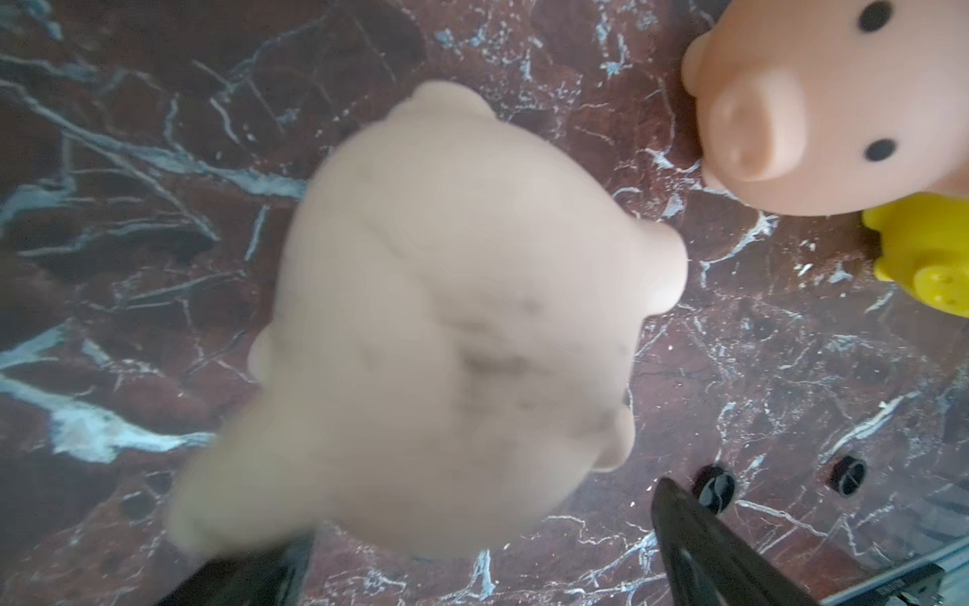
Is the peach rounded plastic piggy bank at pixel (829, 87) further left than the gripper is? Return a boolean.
false
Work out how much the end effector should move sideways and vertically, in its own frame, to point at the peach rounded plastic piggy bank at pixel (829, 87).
It's 11.2 centimeters to the right and 9.7 centimeters up.
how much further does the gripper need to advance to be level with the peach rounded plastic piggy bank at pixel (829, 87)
6.5 centimeters in the pointing direction.
